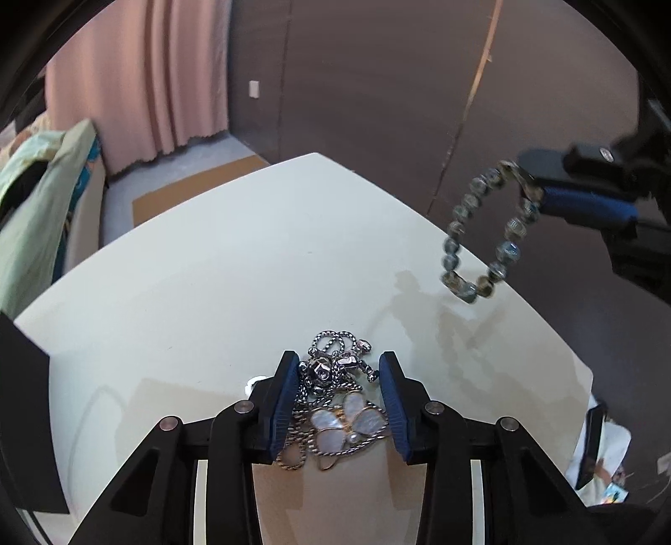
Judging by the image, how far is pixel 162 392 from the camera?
0.342ft

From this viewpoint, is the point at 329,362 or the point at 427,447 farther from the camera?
the point at 329,362

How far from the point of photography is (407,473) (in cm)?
9.7

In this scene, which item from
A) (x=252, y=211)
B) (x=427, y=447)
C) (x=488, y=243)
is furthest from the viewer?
(x=488, y=243)

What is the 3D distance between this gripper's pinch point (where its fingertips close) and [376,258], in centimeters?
7.7

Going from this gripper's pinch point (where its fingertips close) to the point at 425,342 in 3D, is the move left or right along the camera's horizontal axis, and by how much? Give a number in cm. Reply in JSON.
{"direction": "right", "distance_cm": 5.1}

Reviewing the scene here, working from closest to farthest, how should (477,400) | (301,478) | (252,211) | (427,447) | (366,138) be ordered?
(427,447) → (301,478) → (477,400) → (252,211) → (366,138)

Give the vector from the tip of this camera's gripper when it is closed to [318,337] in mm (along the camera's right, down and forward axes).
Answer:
(-10, -10, 5)

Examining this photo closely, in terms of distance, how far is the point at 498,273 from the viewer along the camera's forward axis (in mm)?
89

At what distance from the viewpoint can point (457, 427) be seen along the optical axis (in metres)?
0.064

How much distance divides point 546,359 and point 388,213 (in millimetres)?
172

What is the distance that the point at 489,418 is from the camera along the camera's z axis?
114 millimetres

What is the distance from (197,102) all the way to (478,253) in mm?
1504

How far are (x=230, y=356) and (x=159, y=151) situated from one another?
1.556 metres

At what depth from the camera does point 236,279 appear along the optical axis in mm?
152

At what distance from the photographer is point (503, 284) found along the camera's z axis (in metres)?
0.173

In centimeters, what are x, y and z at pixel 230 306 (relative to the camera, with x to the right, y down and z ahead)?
(-6.2, 0.9, 14.0)

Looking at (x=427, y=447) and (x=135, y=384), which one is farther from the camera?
(x=135, y=384)

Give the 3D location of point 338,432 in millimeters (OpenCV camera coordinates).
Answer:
(0, 65, 107)

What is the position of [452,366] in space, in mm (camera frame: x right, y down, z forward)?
(65, 43, 133)

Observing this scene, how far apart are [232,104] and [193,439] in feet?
5.317

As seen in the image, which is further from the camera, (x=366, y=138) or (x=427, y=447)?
(x=366, y=138)

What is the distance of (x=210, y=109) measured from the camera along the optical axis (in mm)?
1045

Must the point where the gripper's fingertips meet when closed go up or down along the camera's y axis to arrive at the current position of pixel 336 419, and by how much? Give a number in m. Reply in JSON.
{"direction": "down", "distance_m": 0.025}

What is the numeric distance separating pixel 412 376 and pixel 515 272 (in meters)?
0.481

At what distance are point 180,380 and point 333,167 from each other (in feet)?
0.756

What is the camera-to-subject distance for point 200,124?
3.584 ft
